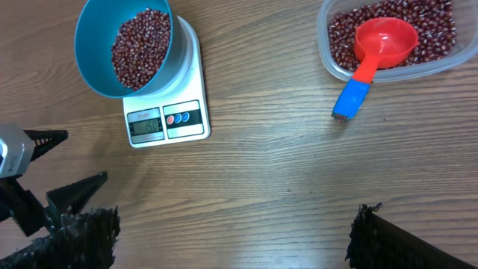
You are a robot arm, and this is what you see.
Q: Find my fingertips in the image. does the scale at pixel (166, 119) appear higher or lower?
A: In the image, the scale at pixel (166, 119) appears higher than the fingertips.
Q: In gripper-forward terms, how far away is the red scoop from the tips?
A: I'd say 251 millimetres.
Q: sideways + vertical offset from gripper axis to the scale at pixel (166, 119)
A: The gripper should go 118 millimetres to the left and 75 millimetres down.
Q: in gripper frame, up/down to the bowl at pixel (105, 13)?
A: You need 85 millimetres up.
